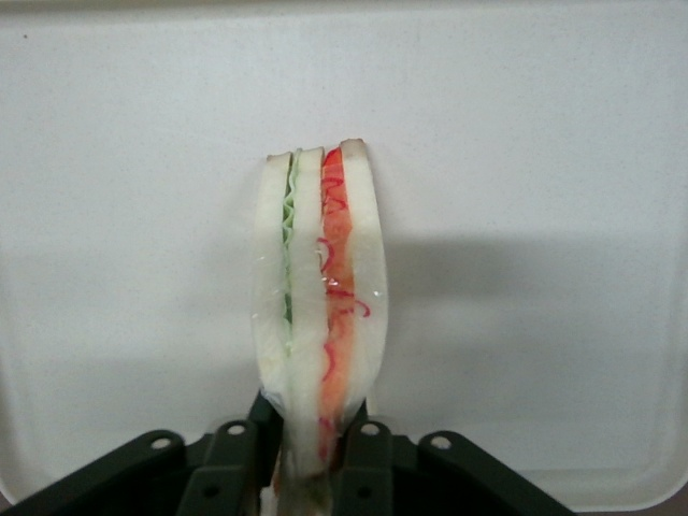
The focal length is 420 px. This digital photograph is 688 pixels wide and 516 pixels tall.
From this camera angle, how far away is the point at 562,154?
19.6 centimetres

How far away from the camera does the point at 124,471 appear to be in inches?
3.88

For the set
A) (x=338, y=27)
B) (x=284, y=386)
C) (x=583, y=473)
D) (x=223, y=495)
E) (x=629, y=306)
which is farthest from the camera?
(x=583, y=473)

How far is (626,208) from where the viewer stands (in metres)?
0.201

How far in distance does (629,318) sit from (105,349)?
0.275 metres

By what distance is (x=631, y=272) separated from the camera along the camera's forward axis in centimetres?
20.8

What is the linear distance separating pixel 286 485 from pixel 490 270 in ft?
0.454

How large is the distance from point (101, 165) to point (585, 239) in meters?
0.239

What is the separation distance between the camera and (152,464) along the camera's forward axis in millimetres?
101

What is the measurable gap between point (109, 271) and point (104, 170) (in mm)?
50

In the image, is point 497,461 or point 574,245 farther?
point 574,245

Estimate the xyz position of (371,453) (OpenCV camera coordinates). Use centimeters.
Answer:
(0.6, 4.9, 10.7)

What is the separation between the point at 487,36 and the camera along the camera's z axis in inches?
7.33

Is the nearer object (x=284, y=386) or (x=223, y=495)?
(x=223, y=495)

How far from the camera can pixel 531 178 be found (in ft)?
0.653

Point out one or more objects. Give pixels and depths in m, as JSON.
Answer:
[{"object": "sandwich", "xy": [324, 270], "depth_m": 0.146}, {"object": "tray", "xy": [539, 162], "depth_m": 0.197}]

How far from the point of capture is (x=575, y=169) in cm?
19.8

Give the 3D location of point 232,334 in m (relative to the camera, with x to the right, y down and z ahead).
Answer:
(-0.060, 0.037, 0.218)
